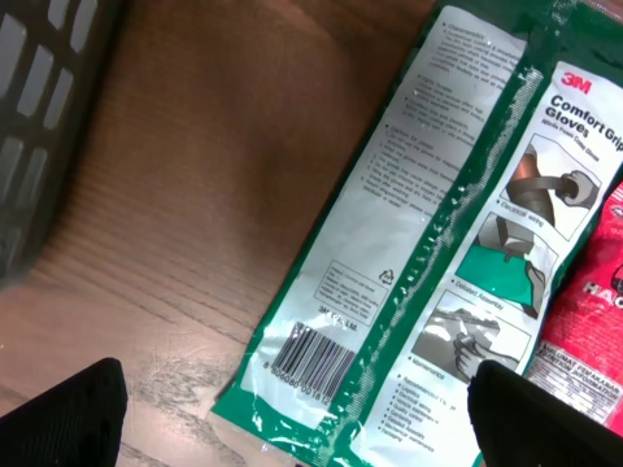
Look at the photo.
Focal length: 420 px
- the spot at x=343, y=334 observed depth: 22.6 cm
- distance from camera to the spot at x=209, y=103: 23.7 cm
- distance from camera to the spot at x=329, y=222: 23.1 cm
